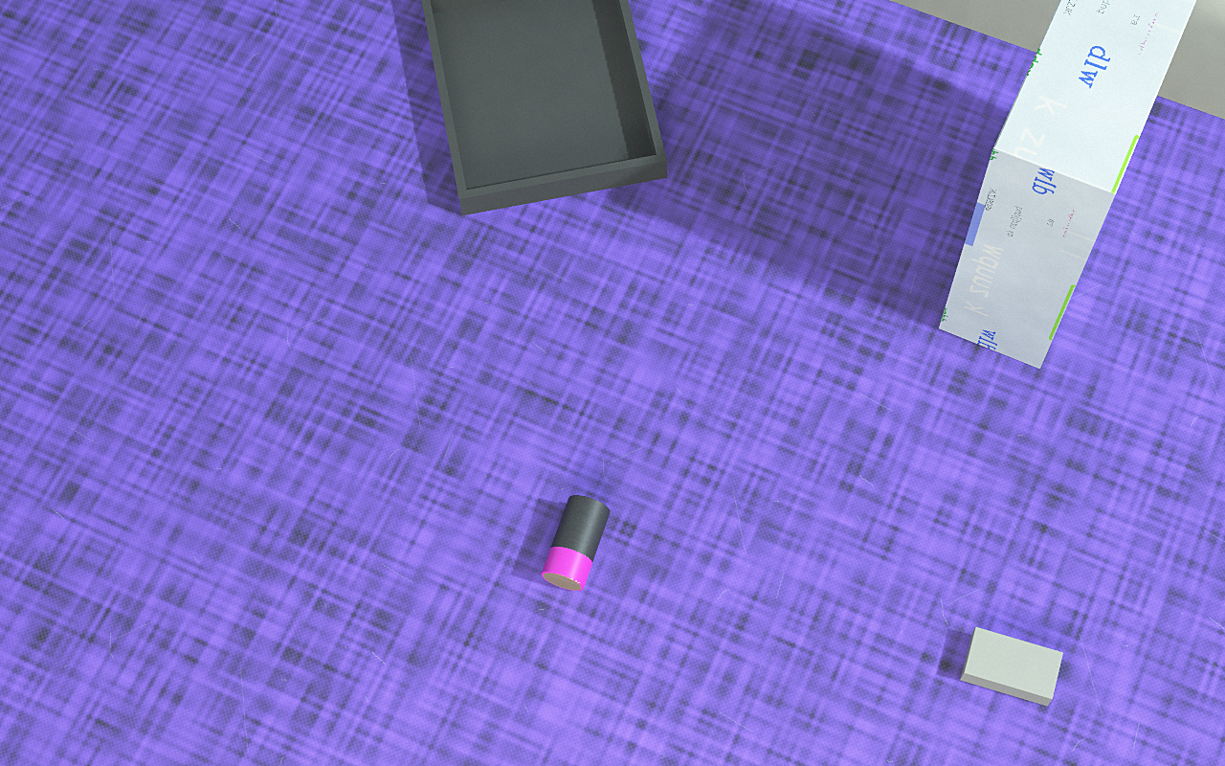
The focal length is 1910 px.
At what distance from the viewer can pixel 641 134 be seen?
4.065 ft

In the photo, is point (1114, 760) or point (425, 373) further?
point (425, 373)

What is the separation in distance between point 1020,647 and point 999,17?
0.557m

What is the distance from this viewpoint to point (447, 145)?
1.243 meters

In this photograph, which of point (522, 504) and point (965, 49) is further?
point (965, 49)

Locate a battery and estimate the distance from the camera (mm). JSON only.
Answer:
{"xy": [575, 543], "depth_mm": 1102}

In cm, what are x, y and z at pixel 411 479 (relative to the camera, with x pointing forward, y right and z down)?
(114.8, -12.1, 5.8)

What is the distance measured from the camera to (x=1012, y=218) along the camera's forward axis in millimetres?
1034

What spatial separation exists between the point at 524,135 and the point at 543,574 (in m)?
0.304

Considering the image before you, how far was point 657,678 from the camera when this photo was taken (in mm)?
1095

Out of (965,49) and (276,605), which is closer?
(276,605)

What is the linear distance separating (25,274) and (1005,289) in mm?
610

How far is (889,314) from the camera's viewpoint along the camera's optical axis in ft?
3.889

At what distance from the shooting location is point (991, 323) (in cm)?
114.4

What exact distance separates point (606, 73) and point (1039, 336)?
1.105 feet

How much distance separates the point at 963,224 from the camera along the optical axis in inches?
47.63

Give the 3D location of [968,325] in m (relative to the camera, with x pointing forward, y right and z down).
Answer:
(1.159, 0.216, -0.035)

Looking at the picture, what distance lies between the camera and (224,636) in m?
1.111
